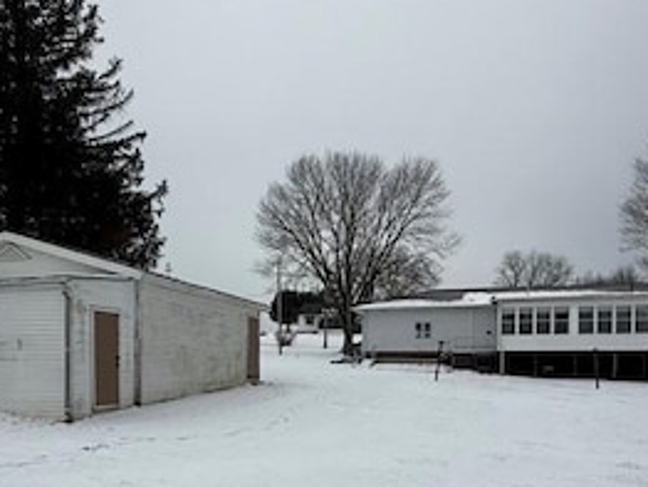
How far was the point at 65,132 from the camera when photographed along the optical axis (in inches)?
1023

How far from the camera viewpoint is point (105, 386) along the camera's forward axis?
13268mm

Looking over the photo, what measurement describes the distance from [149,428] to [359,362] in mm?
21849

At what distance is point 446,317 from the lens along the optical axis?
3228cm

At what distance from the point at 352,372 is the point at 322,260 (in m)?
16.0

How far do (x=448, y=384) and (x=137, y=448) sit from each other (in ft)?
48.6

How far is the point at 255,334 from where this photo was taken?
21949 millimetres

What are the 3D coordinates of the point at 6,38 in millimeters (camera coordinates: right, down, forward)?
(-12934, -7865, 26821)

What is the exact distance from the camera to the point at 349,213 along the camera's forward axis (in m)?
41.6

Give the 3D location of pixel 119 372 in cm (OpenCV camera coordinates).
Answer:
(-479, 307, 1388)

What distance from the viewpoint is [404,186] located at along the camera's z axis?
4235 centimetres

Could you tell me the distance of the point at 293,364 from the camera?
31088 mm

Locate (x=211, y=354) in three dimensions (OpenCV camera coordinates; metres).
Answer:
(-3.44, 3.48, 18.23)

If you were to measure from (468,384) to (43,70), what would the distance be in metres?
21.2

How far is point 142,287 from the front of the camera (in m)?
14.7

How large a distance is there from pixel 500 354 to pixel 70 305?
72.6 feet

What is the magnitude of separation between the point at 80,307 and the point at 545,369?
77.7ft

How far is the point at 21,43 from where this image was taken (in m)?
26.9
